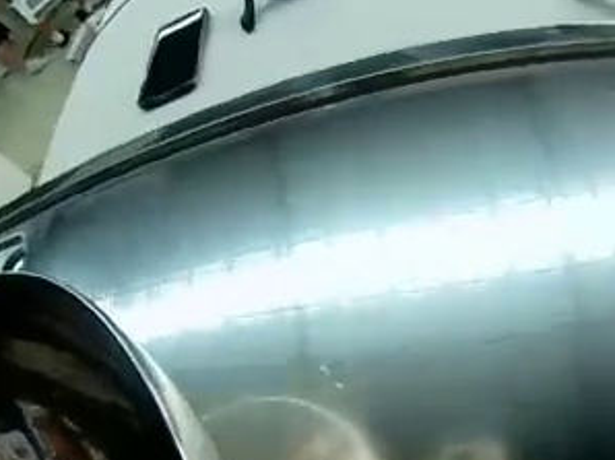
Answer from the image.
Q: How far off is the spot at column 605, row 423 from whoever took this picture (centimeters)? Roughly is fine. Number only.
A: 14
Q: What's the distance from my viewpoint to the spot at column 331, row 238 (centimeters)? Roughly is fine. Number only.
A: 23
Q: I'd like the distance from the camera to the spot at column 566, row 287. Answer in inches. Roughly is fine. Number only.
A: 7
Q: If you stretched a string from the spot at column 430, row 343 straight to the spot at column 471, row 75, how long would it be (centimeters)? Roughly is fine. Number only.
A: 17
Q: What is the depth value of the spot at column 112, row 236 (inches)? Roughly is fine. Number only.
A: 12
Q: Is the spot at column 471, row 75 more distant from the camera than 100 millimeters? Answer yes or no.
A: yes
